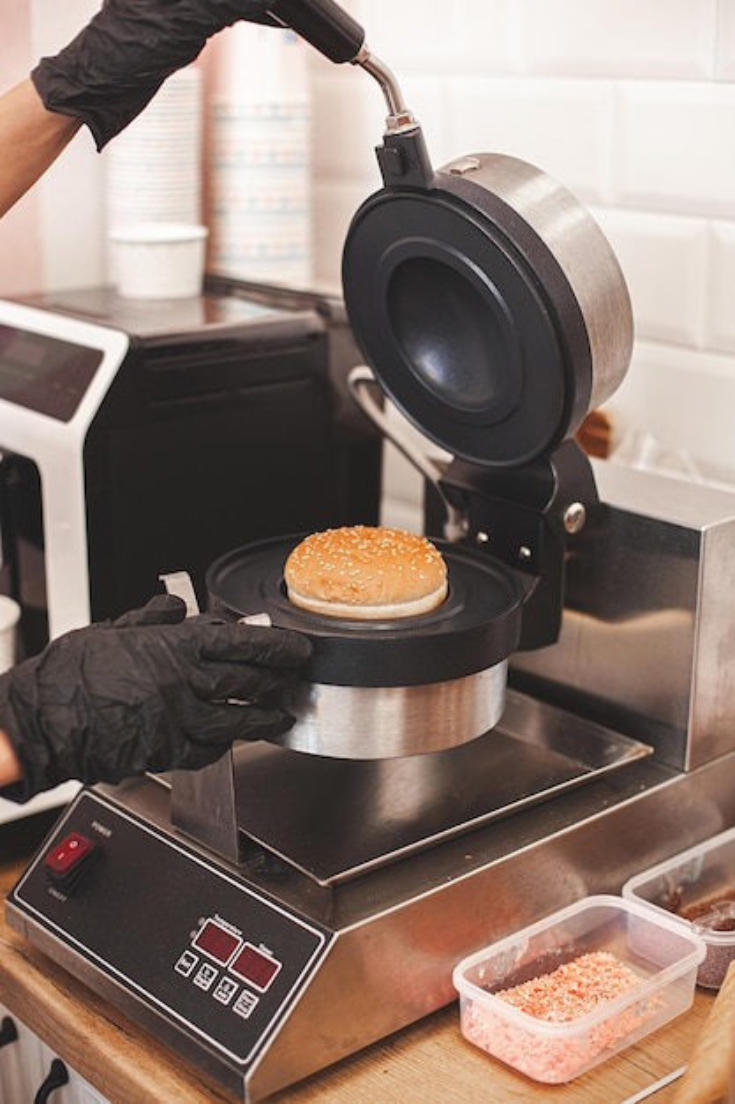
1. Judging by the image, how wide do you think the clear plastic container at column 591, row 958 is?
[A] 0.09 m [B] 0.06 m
A
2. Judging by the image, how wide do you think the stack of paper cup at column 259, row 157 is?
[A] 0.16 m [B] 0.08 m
B
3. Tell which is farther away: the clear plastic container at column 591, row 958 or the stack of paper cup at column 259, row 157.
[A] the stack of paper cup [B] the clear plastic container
A
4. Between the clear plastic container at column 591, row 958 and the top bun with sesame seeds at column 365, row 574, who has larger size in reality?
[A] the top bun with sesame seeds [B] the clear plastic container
B
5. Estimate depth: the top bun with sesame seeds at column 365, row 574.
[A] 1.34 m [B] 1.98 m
A
